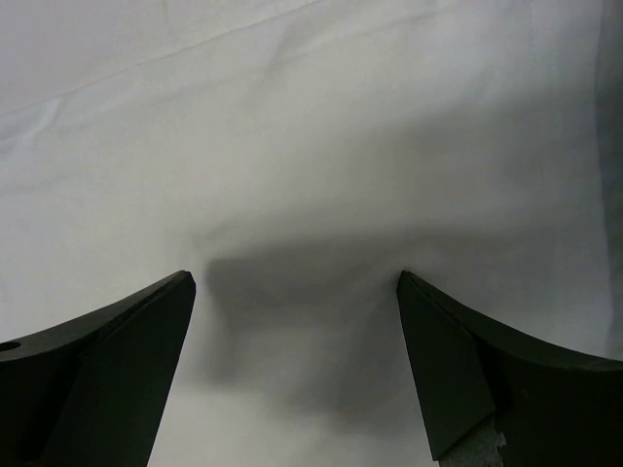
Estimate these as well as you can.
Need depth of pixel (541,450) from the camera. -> About 6.3 cm.
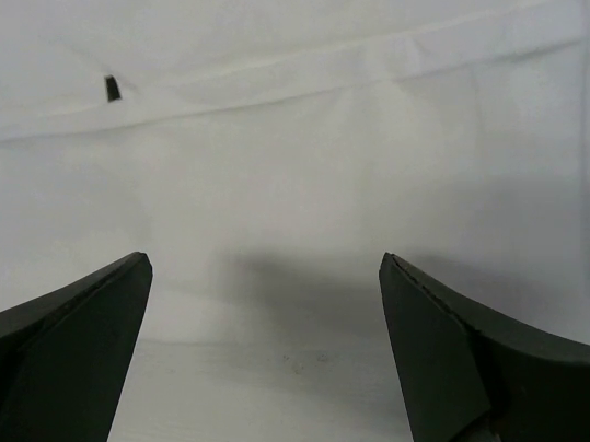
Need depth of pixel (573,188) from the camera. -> About 15.8 cm.
